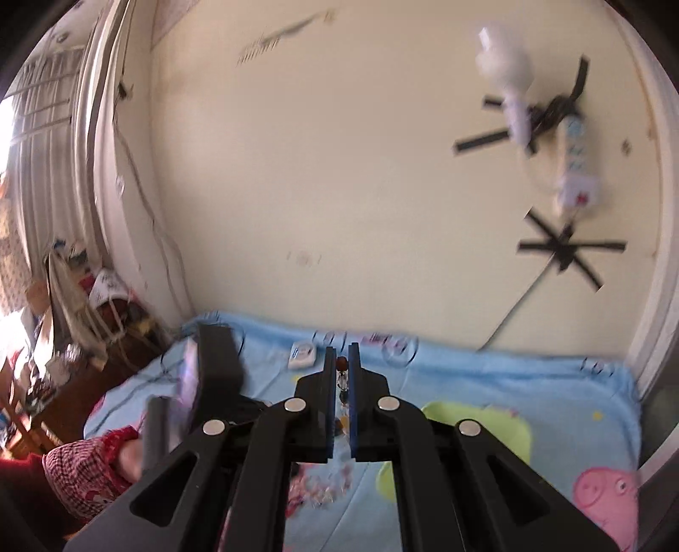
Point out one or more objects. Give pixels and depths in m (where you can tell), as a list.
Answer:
- tray (511, 433): 0.256 m
- red checked sleeve (84, 471)

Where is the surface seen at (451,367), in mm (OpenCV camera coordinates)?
(205, 145, 440)

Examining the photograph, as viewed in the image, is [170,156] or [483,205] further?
[170,156]

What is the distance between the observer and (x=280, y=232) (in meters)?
0.534

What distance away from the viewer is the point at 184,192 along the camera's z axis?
626mm

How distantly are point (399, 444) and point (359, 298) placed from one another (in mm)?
458

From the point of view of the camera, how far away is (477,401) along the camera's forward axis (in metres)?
0.372

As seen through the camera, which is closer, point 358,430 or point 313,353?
point 358,430

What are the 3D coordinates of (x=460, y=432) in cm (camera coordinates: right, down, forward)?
(3.5, 4.2, 6.2)

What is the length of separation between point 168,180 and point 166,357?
0.540 meters

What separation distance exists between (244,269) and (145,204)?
1.506 feet

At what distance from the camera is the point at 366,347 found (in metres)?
0.512

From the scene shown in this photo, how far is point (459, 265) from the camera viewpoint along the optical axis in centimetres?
40.1

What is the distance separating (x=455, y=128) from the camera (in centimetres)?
30.7

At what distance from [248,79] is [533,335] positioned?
0.766 m

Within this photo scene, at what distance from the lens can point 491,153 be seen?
11.86 inches

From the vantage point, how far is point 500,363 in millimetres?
398

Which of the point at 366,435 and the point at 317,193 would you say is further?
the point at 317,193
